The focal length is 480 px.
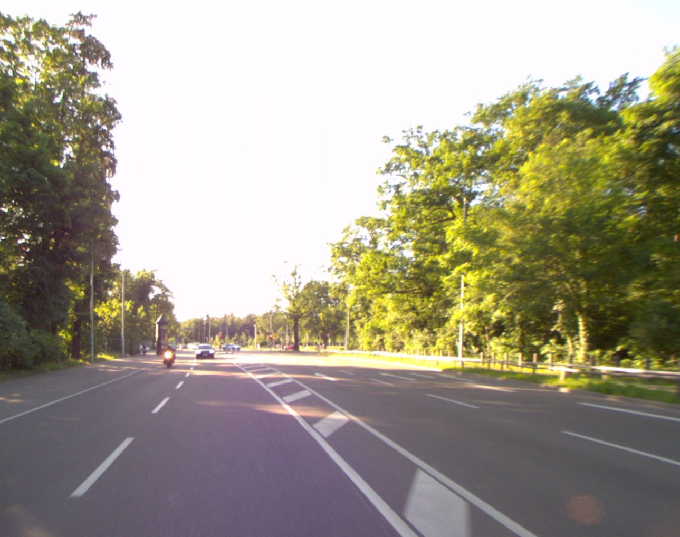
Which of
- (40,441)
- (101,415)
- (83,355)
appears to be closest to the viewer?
(40,441)

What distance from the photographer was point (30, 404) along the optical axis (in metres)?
11.7

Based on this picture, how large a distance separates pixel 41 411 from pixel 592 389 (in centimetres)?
1549

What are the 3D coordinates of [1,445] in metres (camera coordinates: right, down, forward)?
(-5.76, 2.94, 6.86)

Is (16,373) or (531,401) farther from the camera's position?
(16,373)

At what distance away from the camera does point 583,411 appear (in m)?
11.9

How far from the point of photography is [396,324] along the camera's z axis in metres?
52.7

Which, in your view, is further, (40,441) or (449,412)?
(449,412)

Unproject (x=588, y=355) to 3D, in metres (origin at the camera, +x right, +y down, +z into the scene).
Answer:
(11.79, 4.49, 26.26)

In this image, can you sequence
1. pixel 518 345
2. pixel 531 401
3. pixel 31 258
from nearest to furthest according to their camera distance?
pixel 531 401 < pixel 31 258 < pixel 518 345

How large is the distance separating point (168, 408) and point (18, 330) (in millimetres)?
14800

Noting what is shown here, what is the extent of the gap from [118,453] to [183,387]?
33.9ft

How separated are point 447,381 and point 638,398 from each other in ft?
22.1

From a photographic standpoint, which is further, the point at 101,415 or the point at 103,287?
the point at 103,287

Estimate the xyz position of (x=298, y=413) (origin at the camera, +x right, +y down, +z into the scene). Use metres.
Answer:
(-0.95, 3.22, 10.41)

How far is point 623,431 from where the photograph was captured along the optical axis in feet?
30.5

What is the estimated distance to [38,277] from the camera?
75.8ft

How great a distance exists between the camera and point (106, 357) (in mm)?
39201

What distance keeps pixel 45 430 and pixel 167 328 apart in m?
54.0

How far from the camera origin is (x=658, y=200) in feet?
91.1

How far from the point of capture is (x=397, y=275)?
44.3 m

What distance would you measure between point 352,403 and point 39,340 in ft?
58.5

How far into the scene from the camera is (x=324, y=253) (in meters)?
68.8
